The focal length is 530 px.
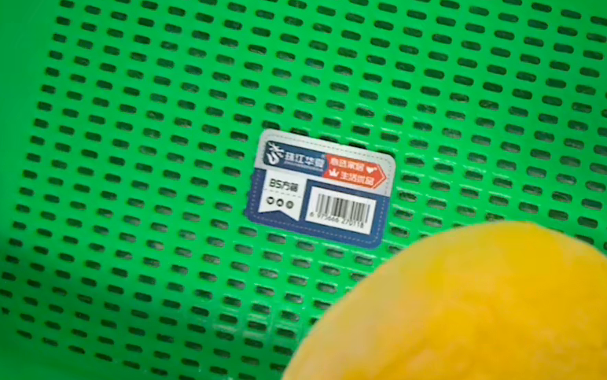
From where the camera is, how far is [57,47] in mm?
259

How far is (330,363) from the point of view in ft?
0.26

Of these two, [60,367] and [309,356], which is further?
[60,367]

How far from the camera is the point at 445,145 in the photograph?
0.666 feet

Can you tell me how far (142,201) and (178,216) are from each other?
1.6cm

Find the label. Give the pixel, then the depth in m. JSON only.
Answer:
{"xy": [324, 187], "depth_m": 0.219}

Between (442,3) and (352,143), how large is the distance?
0.06 meters

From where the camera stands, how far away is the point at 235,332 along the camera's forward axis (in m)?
0.23

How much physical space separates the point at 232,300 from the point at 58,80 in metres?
0.11

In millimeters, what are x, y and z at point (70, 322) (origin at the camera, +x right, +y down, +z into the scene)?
(-87, 49, 257)

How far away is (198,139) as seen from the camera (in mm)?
238

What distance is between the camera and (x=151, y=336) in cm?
24.4

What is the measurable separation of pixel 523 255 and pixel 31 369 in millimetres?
238

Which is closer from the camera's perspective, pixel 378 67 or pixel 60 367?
pixel 378 67

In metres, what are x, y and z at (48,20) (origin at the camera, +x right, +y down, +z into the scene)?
(-0.096, -0.064, 0.261)

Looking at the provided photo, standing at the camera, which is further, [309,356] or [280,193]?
[280,193]

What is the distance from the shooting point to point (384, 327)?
3.00 inches

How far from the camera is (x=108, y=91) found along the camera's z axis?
252 mm
